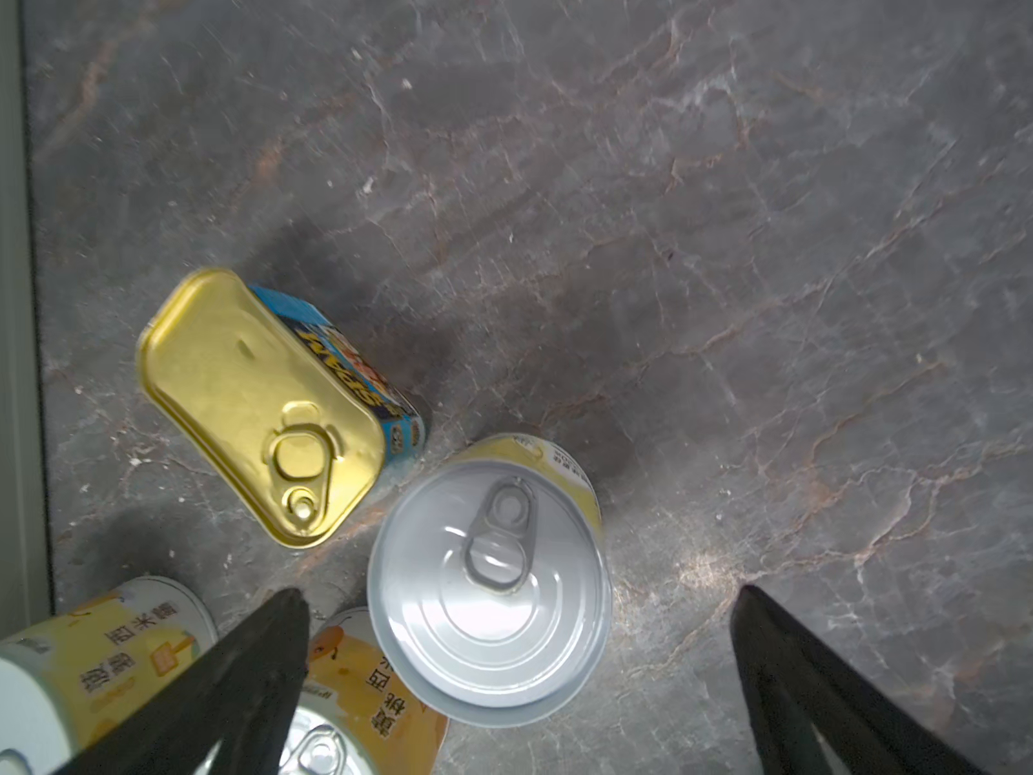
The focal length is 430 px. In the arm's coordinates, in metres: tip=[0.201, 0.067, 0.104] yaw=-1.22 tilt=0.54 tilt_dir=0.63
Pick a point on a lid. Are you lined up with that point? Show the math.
Lid: at (490, 599)
Where the gripper would land: (535, 556)
Error right in the image ≈ -0.014 m
Error up in the image ≈ -0.013 m
Image right, in the arm's axes = (cos(yaw), sin(yaw)) = (cos(-1.22), sin(-1.22)) = (0.344, -0.939)
Image up, in the arm's axes = (-sin(yaw), cos(yaw)) = (0.939, 0.344)
Move = error right × image right + error up × image up = -0.014 × (0.344, -0.939) + (-0.013) × (0.939, 0.344) = (-0.017, 0.009) m
Target = tip + move = (0.201, 0.067) + (-0.017, 0.009) = (0.184, 0.076) m
Distance to move = √((-0.017)² + 0.009²) = 0.019 m
Lined up (within 0.02 m)? 0.019 < 0.02, so yes
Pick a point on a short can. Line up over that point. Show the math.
Short can: at (25, 701)
Where the gripper would land: (535, 556)
Error right in the image ≈ -0.180 m
Error up in the image ≈ -0.056 m
Image right, in the arm's axes = (cos(yaw), sin(yaw)) = (cos(-1.22), sin(-1.22)) = (0.344, -0.939)
Image up, in the arm's axes = (-sin(yaw), cos(yaw)) = (0.939, 0.344)
Move = error right × image right + error up × image up = -0.180 × (0.344, -0.939) + (-0.056) × (0.939, 0.344) = (-0.115, 0.150) m
Target = tip + move = (0.201, 0.067) + (-0.115, 0.150) = (0.086, 0.217) m
Distance to move = √((-0.115)² + 0.150²) = 0.189 m
Lined up before the move (within 0.02 m)? 0.189 ≥ 0.02, so no
